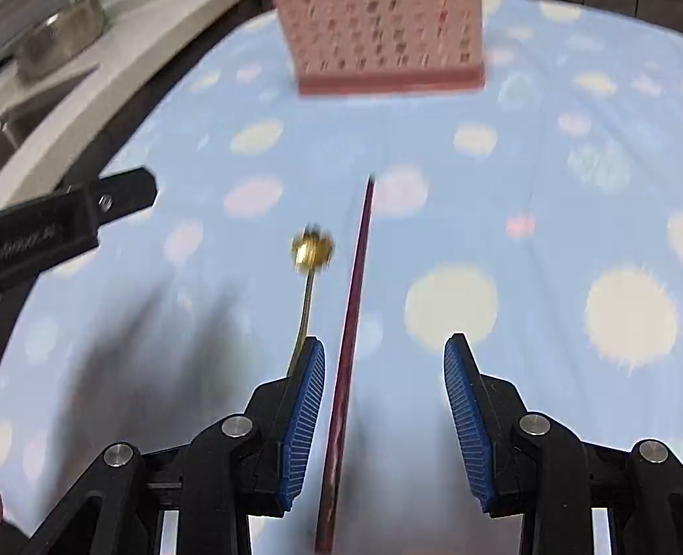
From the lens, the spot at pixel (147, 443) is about 21cm away.
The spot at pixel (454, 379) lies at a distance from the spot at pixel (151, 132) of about 44cm.
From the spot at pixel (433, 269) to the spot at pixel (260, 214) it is 13cm.
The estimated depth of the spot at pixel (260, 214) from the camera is 29cm.
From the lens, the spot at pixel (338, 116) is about 34cm away.
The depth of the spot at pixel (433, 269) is 23cm.
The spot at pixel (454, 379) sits 11cm from the camera.
